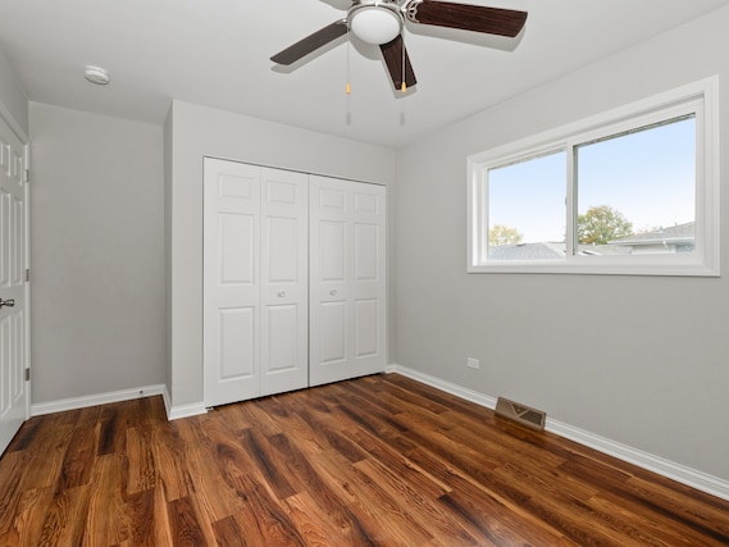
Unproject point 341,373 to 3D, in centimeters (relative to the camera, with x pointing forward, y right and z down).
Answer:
(386, -24, 104)

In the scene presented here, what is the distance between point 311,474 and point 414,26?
2608mm

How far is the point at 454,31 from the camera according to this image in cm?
211

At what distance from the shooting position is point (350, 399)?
335 centimetres

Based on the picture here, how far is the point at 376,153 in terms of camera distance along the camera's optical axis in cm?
409

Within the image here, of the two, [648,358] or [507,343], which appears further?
[507,343]

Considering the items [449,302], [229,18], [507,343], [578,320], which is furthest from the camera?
[449,302]

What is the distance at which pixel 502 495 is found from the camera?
6.31ft

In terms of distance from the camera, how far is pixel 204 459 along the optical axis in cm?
232

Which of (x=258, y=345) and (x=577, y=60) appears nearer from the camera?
(x=577, y=60)

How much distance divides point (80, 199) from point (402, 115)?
2891 mm

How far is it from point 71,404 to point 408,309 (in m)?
3.17

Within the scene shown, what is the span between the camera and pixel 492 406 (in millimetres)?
3066

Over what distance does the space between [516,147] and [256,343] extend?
278 cm

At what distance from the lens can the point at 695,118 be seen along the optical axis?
6.76 ft

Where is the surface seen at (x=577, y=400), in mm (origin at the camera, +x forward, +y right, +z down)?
(2525, 1476, 878)

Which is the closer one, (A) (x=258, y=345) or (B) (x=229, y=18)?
(B) (x=229, y=18)

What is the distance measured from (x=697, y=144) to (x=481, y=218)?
1547 mm

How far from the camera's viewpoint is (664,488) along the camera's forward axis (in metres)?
1.97

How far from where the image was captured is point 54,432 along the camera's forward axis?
2718 millimetres

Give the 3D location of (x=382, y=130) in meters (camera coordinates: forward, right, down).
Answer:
(3.65, 0.18, -1.42)

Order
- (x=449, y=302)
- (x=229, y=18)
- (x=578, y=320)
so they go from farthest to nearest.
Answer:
1. (x=449, y=302)
2. (x=578, y=320)
3. (x=229, y=18)

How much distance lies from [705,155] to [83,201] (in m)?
4.44
